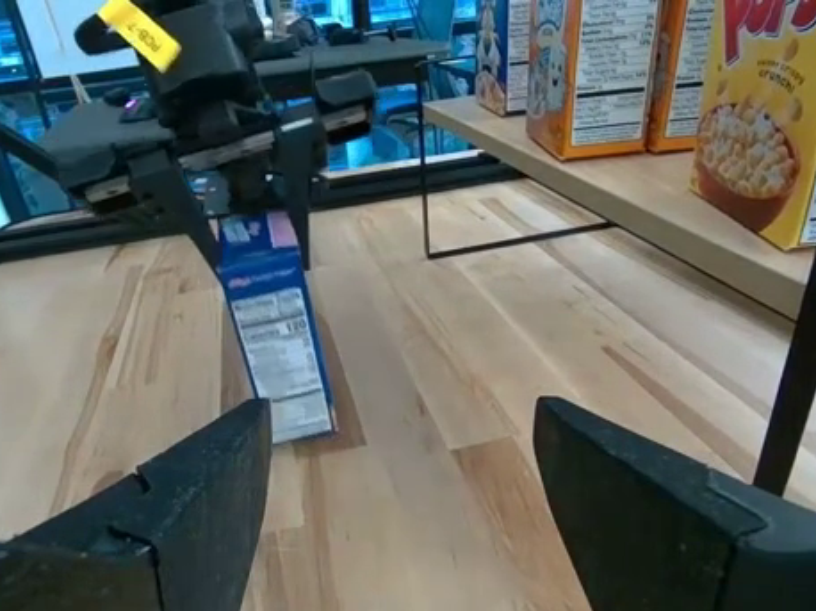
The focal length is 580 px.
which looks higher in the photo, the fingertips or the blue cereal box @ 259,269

the blue cereal box @ 259,269

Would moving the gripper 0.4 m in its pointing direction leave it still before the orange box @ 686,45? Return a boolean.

false

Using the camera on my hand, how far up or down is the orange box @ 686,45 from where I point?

0.08 m up

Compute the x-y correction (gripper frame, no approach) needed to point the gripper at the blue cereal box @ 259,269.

0.06 m left; 0.02 m down

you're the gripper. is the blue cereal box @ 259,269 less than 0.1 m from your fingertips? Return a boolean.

false

